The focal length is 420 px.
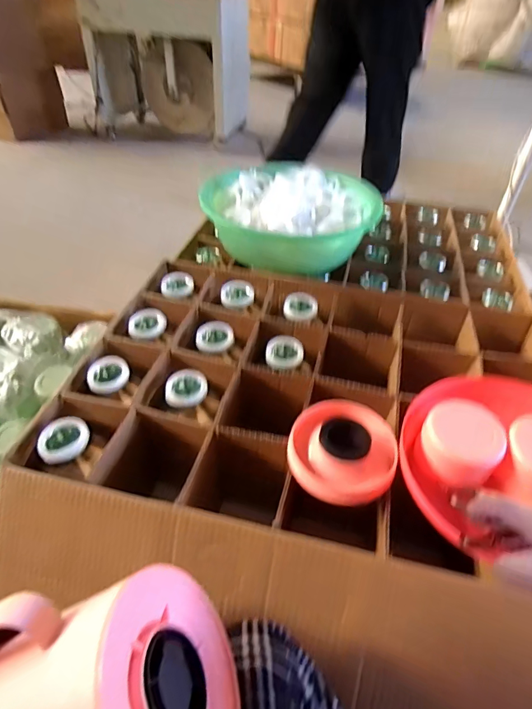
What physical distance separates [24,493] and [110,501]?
3.70 inches

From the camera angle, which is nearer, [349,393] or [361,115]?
[349,393]

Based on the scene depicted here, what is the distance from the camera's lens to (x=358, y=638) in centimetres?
42.7

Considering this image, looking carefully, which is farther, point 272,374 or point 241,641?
point 272,374

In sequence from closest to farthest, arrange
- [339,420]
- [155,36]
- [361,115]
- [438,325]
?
1. [339,420]
2. [438,325]
3. [361,115]
4. [155,36]

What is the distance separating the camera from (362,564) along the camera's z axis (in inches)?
16.91

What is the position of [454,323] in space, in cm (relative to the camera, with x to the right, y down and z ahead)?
(33.5, -5.4, 74.8)

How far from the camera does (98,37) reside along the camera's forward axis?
2216 millimetres

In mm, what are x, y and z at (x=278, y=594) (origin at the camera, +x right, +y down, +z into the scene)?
(13, 252, 442)

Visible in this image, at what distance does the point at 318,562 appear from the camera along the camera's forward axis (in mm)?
435

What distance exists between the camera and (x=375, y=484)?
0.474m

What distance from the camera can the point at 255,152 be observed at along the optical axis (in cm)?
232.2

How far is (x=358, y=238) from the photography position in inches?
32.25

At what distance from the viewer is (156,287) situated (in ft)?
2.536

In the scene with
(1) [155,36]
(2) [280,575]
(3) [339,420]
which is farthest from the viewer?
(1) [155,36]

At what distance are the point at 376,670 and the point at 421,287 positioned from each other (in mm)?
626

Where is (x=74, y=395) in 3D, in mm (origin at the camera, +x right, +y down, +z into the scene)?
(-268, 58, 589)

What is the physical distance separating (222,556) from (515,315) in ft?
2.045

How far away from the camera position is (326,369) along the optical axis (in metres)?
0.702

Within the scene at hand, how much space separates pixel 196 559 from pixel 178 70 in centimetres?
261.0

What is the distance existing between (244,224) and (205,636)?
0.635m

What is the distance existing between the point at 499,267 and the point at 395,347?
397 mm

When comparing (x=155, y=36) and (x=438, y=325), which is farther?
(x=155, y=36)
